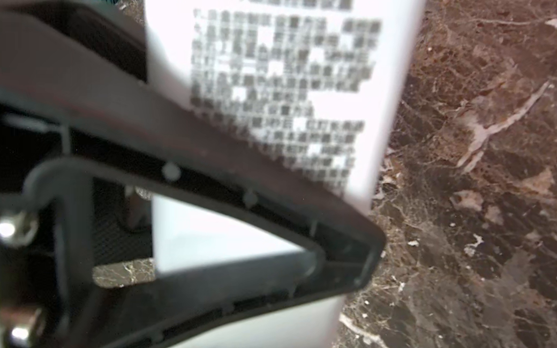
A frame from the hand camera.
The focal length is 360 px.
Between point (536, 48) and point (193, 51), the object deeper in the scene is point (536, 48).
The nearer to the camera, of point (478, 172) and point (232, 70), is point (232, 70).
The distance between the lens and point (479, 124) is twenty-five centimetres.
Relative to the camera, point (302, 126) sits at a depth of seven centimetres.
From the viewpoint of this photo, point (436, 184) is twenty-four centimetres away.
